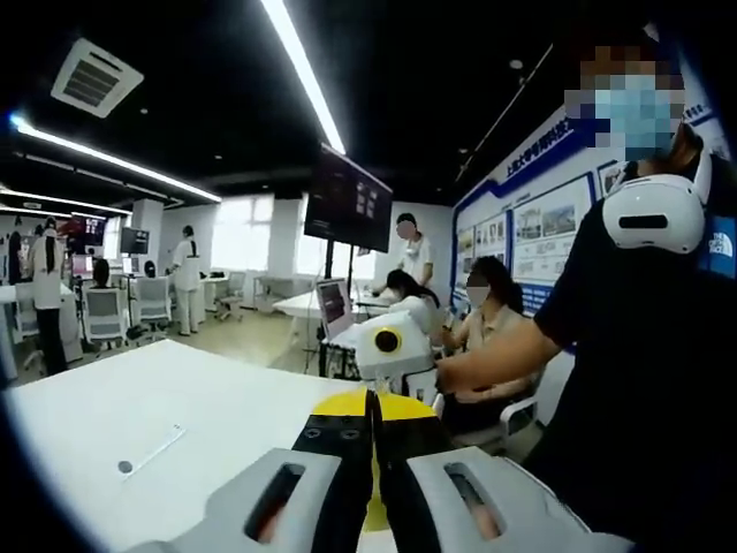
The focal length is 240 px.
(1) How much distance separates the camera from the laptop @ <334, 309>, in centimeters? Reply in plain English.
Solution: The camera is separated from the laptop @ <334, 309> by 104.1 cm.
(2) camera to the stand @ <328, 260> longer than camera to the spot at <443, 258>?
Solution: no
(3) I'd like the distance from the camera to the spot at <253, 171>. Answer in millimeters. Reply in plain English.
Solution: From the viewpoint of this photo, the spot at <253, 171> is 3835 mm away.
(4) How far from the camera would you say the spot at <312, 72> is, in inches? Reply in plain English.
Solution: Looking through the camera, the spot at <312, 72> is about 49.5 in away.
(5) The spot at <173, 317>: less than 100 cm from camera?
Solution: no
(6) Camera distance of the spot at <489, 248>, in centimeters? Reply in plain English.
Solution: Measured from the camera, the spot at <489, 248> is 280.9 cm away.
